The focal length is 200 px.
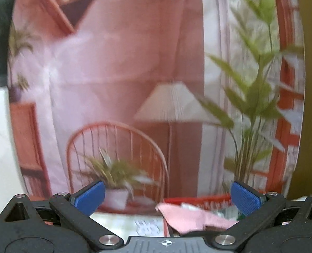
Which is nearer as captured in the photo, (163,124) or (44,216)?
(44,216)

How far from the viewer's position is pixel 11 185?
78.7 cm

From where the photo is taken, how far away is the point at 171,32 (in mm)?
537

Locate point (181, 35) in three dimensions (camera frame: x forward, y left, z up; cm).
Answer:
(53.5, -7.5, 27.8)

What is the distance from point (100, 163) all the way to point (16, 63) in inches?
21.55

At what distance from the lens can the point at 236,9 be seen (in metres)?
0.497

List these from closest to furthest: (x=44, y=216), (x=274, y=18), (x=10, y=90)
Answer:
(x=44, y=216) → (x=274, y=18) → (x=10, y=90)

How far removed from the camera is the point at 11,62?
0.610 meters

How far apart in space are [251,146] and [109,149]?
489 mm

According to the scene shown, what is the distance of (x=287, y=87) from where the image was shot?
0.530m

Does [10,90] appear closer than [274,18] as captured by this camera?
No

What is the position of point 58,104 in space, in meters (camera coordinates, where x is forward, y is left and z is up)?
(0.631, 0.352, 0.082)

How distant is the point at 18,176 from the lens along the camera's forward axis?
0.763m

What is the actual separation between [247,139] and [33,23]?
91.0 centimetres

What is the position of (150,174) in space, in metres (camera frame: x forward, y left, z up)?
(0.647, 0.020, -0.163)

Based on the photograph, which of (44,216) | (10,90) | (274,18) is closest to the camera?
(44,216)

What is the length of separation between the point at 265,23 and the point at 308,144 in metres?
0.474

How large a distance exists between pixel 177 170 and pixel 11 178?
0.849 meters

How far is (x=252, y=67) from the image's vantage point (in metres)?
0.535

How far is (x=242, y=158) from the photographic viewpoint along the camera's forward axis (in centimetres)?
62.6

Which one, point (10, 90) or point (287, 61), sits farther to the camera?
point (10, 90)

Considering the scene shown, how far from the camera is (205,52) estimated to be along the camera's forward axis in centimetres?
54.0

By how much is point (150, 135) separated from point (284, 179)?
537mm
